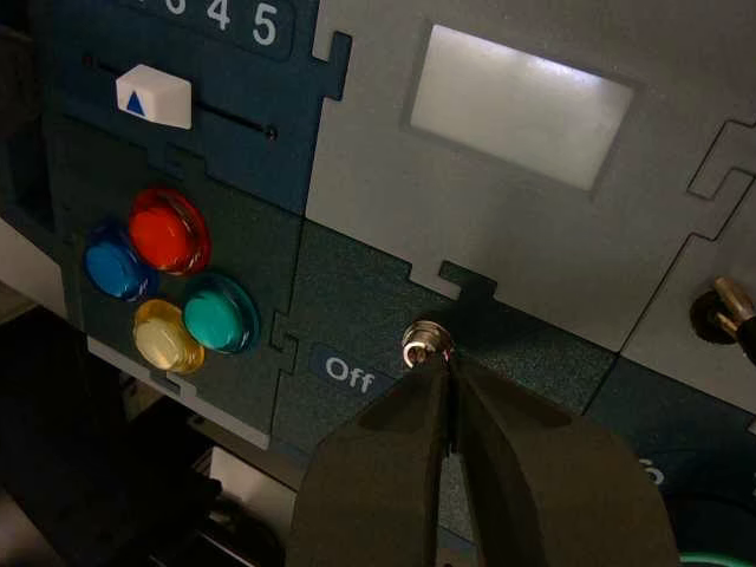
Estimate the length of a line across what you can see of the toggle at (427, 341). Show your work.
Real size ≈ 1.5 cm
Opposite edges: (402, 347), (450, 337)
Size in the image = √((450 − 402)² + (347 − 337)²) = 49 px
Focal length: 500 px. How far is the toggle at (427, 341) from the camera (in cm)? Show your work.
Distance = focal length × real size ÷ size in the image = 500 × 1.5 ÷ 49 = 15.3 cm
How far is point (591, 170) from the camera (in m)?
0.12
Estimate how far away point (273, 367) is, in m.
0.18
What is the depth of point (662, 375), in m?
0.13
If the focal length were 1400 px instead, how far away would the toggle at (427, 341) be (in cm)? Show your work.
Distance = focal length × real size ÷ size in the image = 1400 × 1.5 ÷ 49 = 42.9 cm
